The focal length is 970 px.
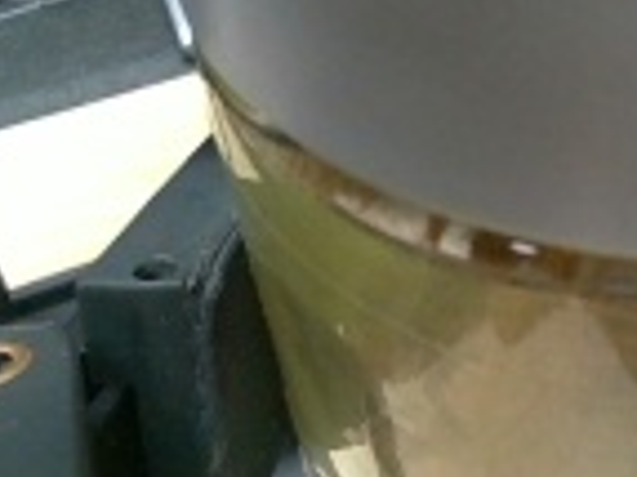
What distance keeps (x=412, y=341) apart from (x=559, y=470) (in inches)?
0.53

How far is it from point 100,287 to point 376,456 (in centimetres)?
2.4

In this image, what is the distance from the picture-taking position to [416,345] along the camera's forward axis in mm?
64

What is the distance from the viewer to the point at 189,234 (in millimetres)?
84

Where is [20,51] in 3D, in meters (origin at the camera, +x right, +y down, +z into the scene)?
(-0.528, -0.345, 1.882)

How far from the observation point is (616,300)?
54mm

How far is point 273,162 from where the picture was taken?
0.06m

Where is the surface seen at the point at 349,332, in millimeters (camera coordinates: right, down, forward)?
(2, 6, 68)

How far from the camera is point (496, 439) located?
2.58 inches

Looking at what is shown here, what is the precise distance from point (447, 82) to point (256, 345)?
42 mm

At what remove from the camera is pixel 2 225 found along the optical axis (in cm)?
38.7

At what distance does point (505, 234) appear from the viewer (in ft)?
0.18

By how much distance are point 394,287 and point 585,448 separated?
0.02 meters

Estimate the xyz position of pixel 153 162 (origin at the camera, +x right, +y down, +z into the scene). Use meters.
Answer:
(-0.062, -0.031, 0.400)

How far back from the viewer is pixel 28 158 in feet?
1.37

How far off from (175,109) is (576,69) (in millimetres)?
388

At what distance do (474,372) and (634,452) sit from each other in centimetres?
1.2

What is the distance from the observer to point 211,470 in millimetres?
82
